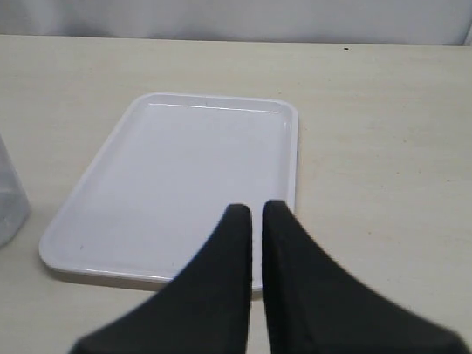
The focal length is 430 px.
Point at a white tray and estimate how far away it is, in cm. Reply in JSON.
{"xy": [181, 168], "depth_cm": 44.0}
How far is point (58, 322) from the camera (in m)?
0.306
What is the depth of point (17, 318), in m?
0.308
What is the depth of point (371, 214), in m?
0.391
